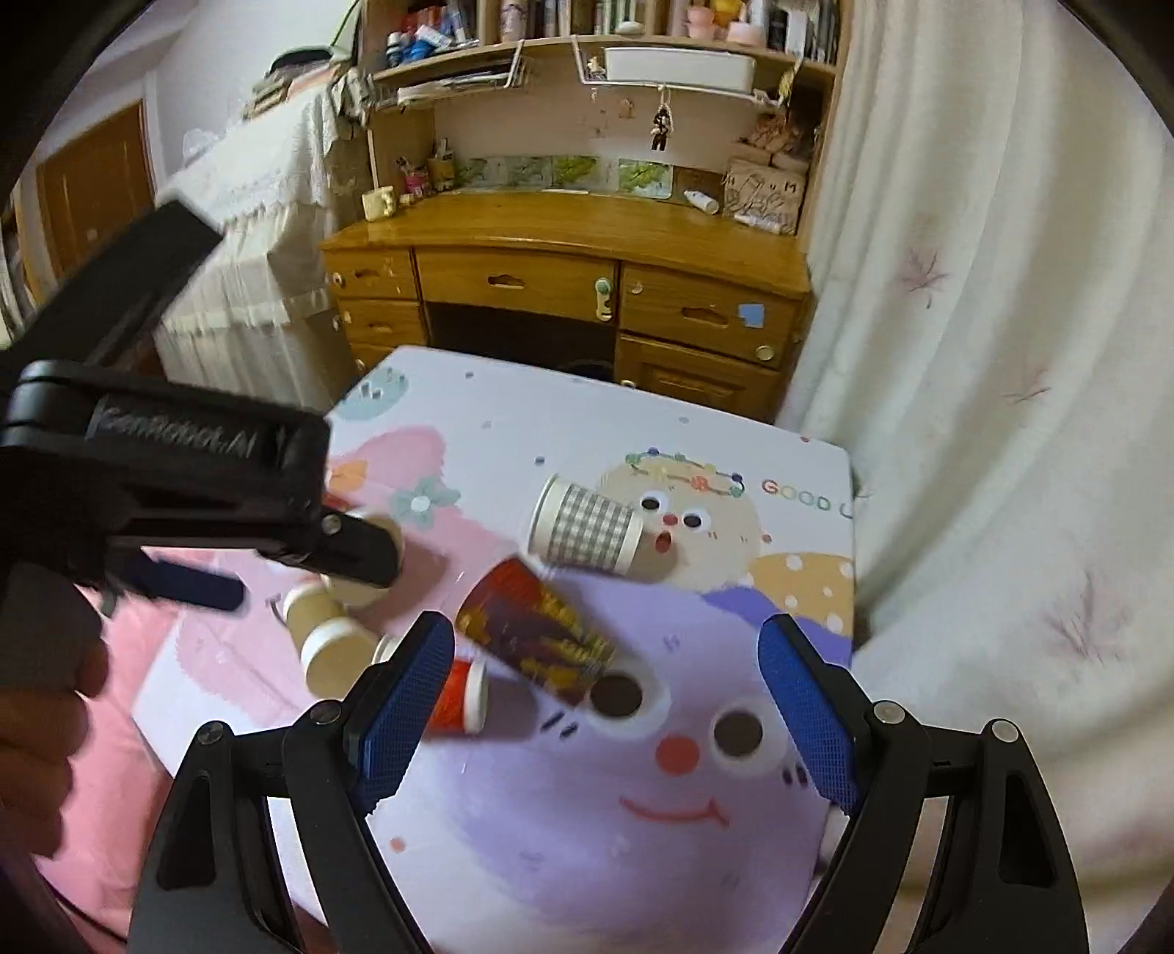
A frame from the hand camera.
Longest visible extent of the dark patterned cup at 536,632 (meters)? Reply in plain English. Along its longest axis, the dark patterned cup at 536,632 measures 0.129 m.
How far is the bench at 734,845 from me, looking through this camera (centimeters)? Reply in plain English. The estimated depth of the bench at 734,845 from the camera is 28.7 cm.
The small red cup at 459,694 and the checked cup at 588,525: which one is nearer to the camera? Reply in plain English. Of the small red cup at 459,694 and the checked cup at 588,525, the shallower in depth is the small red cup.
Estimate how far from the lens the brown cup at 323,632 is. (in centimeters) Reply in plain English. The brown cup at 323,632 appears at a camera distance of 31.8 cm.
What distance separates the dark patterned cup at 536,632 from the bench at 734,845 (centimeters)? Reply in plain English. The actual distance between the dark patterned cup at 536,632 and the bench at 734,845 is close to 25.6 cm.
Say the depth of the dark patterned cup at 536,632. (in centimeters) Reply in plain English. The camera sees the dark patterned cup at 536,632 at a depth of 34.9 cm.
